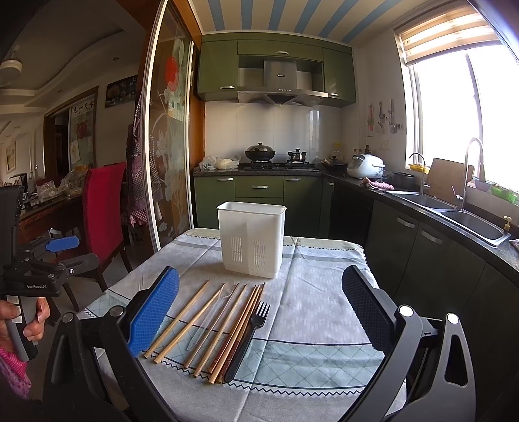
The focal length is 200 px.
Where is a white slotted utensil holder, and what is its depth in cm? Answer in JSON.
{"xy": [250, 238], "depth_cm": 41.8}
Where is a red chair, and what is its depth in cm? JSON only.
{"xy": [103, 214], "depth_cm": 93.9}
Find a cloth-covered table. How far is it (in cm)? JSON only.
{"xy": [311, 308], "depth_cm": 34.3}
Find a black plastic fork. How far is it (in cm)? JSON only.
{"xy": [247, 336], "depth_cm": 27.7}
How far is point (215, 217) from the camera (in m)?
1.986
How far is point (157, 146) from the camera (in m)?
1.064
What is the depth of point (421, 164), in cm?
116.2
